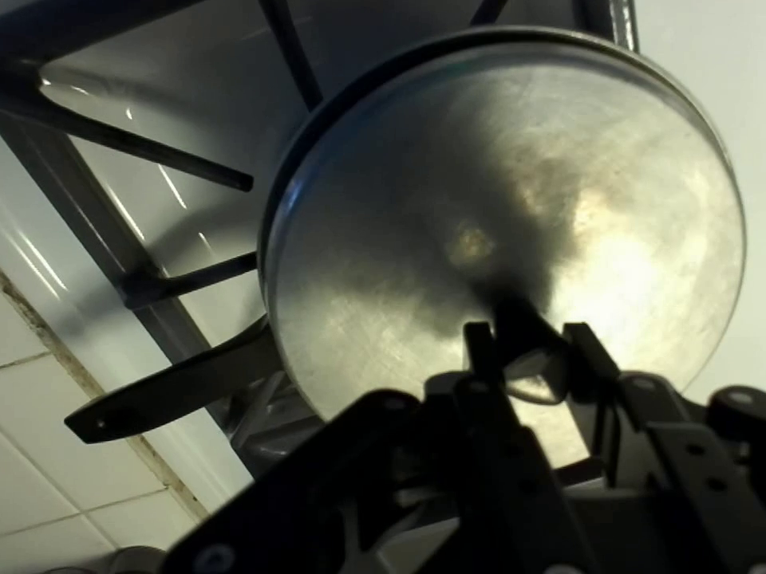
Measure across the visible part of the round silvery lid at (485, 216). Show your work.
Real size ≈ 13.9 cm
Edge pixels: (269, 235), (737, 196)
Apparent size = sqrt((737 - 269)^2 + (235 - 196)^2) = 470 px
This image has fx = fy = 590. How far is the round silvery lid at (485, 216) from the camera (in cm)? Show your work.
Depth = focal length * real size / apparent size = 590 * 13.9 / 470 = 17.4 cm
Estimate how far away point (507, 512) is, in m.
0.082
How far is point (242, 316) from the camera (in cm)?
32.7
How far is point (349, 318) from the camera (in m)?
0.184
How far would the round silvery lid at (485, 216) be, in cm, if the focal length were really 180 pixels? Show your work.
Depth = focal length * real size / apparent size = 180 * 13.9 / 470 = 5.3 cm
